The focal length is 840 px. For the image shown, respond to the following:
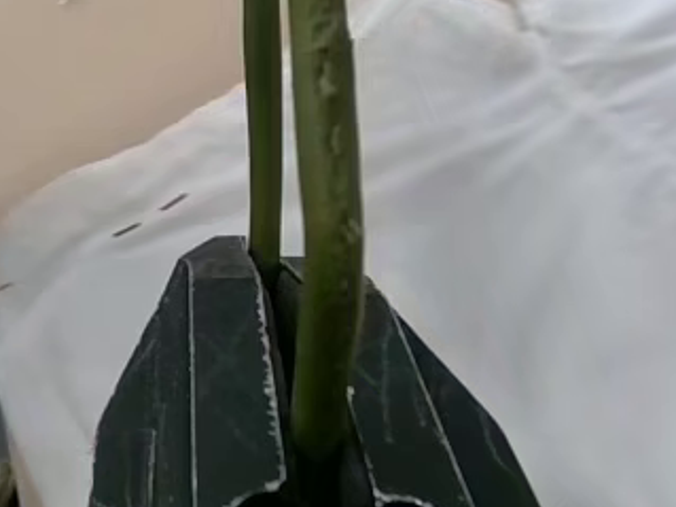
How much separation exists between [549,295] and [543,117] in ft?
0.27

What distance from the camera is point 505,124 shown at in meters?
0.34

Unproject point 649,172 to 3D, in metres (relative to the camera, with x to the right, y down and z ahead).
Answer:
(0.103, -0.027, 0.299)

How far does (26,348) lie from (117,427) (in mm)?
294

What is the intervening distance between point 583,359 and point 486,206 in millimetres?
71

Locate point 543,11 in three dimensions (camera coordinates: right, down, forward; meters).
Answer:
(0.087, -0.104, 0.374)

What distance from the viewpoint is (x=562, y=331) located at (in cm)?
27.4

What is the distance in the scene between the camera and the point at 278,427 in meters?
0.06

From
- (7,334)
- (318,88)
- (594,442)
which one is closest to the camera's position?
(318,88)

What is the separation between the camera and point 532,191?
0.31 meters

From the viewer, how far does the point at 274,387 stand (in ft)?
0.22

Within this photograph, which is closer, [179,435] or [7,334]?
[179,435]

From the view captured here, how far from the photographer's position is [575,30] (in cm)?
35.7

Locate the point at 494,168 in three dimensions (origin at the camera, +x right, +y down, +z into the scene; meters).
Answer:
(0.057, -0.032, 0.324)

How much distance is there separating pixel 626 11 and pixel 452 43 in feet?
0.23

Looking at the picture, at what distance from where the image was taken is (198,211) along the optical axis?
14.19 inches

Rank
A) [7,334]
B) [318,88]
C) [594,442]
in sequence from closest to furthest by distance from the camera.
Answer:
[318,88] < [594,442] < [7,334]

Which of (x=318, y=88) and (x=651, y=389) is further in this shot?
(x=651, y=389)

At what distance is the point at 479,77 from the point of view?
0.36 m

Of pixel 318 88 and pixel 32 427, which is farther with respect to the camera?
pixel 32 427

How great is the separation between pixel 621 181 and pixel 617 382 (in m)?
0.08

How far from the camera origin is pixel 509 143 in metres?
0.33
